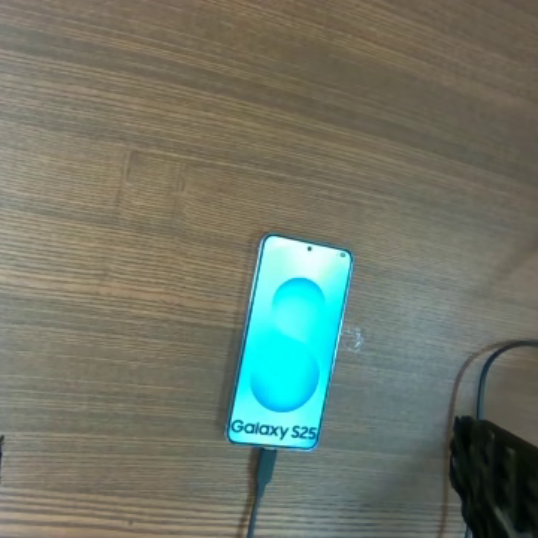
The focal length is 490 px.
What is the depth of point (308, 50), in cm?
34.3
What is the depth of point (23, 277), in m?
0.297
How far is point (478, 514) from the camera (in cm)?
8.9
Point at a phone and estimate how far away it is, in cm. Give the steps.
Location: (304, 269)
Edge pixels: (271, 445), (308, 242)
Span in pixels = √((308 − 271)² + (445 − 242)²) = 206 px
Actual span ≈ 14.5 cm
Depth = focal length × actual span ÷ span in pixels = 490 × 14.5 ÷ 206 = 34.5 cm
